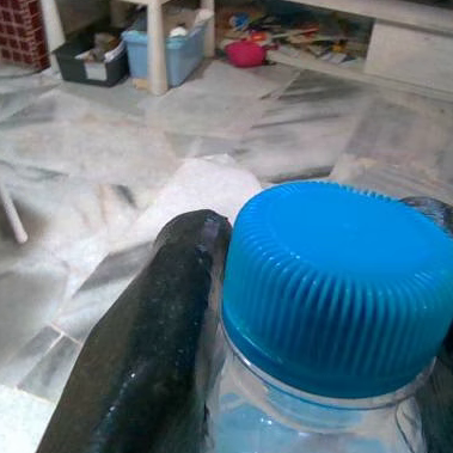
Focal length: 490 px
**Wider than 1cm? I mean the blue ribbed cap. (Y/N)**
Y

